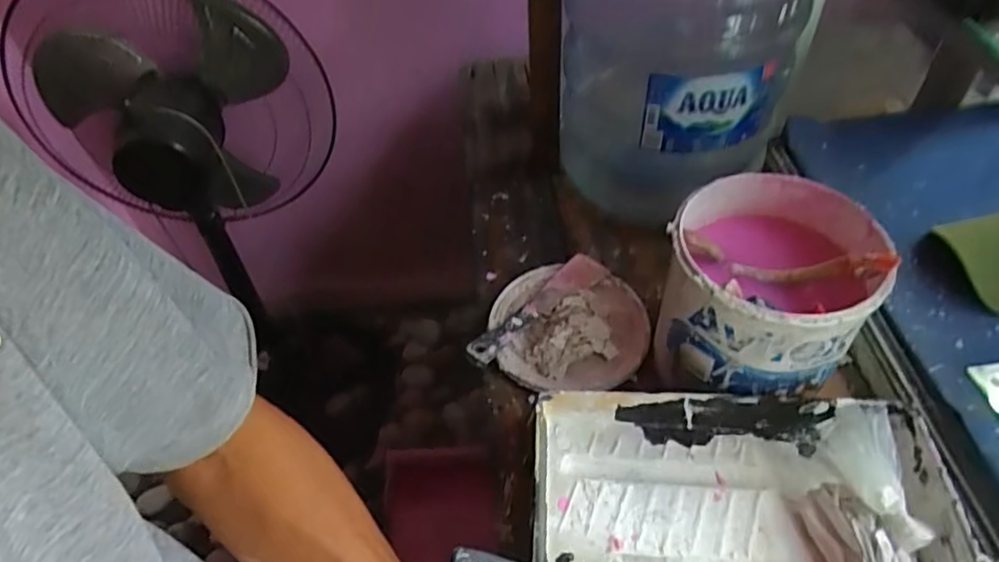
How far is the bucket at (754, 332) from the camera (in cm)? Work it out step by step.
Endpoints: (666, 283), (895, 283)
Physical span ≈ 21.9 cm
Span in pixels = 895 − 666 = 229 px
Focal length ≈ 630 px
Depth = focal length × physical span / span in pixels = 630 × 21.9 / 229 = 60.2 cm
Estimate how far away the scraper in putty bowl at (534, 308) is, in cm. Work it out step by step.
Endpoints: (468, 356), (599, 262)
Physical span ≈ 18.9 cm
Span in pixels = √((599 − 468)² + (356 − 262)²) = 161 px
Depth = focal length × physical span / span in pixels = 630 × 18.9 / 161 = 74.0 cm
